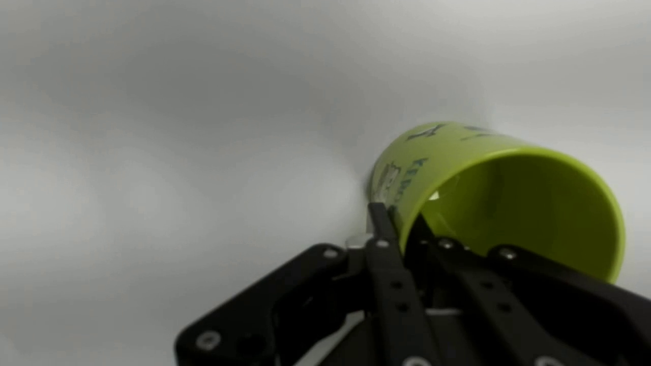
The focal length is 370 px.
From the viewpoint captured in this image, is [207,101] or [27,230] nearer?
[207,101]

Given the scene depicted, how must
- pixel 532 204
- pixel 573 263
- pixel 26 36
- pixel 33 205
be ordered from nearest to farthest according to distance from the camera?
pixel 573 263 < pixel 532 204 < pixel 26 36 < pixel 33 205

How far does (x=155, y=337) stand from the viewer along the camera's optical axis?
0.887 feet

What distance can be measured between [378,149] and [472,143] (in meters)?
0.078

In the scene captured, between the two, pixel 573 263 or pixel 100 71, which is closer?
pixel 573 263

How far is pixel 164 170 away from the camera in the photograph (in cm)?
22.8

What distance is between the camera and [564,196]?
0.157 meters

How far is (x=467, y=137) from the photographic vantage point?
0.157 metres

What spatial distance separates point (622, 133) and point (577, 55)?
0.179 feet

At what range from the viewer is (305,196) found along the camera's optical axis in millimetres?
231

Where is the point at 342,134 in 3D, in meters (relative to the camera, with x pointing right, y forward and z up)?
(0.008, 0.217, 0.029)

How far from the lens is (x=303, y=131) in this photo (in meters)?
0.217

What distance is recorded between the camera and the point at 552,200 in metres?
0.165

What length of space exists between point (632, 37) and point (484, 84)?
77 millimetres

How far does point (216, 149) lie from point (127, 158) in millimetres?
56

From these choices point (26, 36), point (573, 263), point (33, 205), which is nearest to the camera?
point (573, 263)

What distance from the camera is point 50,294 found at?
0.854ft

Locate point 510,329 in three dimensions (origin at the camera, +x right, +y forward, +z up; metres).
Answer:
(0.039, 0.080, -0.031)

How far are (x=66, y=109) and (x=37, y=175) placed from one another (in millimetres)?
50

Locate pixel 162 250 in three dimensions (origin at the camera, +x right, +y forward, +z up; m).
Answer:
(-0.109, 0.247, -0.044)

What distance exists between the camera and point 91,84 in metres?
0.212

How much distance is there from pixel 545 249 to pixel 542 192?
0.026 meters

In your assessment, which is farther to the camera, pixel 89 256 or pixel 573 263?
pixel 89 256
